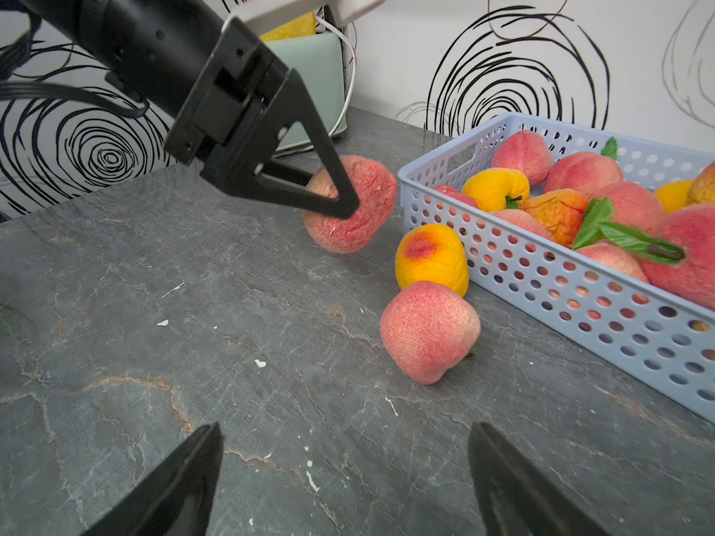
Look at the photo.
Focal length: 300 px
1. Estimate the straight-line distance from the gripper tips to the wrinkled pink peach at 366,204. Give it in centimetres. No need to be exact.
Approx. 14 centimeters.
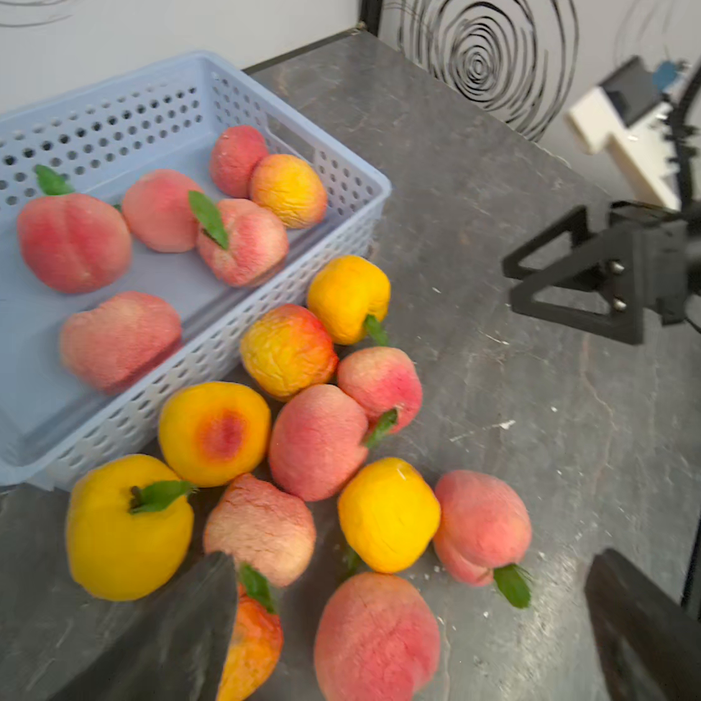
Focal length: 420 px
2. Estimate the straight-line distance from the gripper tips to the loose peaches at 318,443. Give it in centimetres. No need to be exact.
Approx. 19 centimeters.
